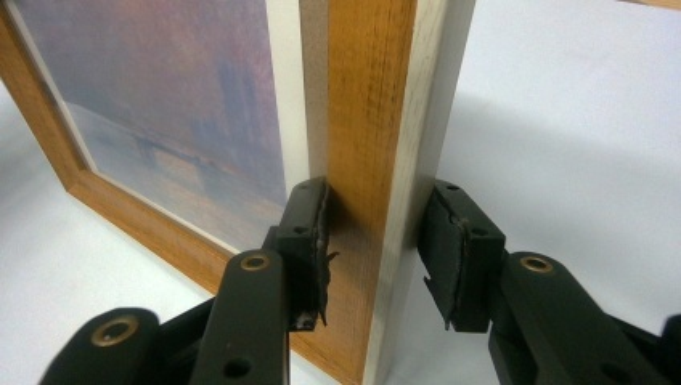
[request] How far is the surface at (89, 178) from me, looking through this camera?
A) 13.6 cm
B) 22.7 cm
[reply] B
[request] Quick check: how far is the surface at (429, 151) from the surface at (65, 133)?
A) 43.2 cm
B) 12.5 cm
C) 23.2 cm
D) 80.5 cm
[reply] C
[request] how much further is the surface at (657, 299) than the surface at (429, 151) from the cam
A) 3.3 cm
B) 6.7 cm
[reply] B
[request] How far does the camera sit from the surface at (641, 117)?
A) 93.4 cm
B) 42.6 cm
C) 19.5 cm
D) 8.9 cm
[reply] C
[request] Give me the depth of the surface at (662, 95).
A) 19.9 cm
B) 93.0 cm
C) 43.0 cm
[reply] A
